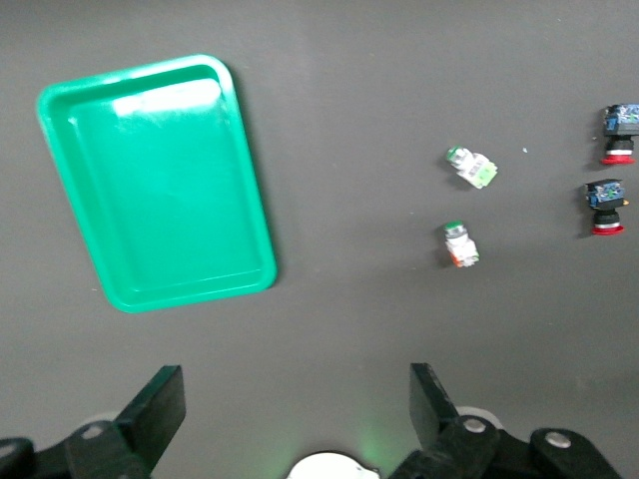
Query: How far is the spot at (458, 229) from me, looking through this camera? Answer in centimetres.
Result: ~55.0 cm
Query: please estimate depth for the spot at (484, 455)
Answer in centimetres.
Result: ~9.3 cm
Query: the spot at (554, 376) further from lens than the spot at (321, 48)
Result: yes
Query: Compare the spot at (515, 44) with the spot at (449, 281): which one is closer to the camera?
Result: the spot at (515, 44)
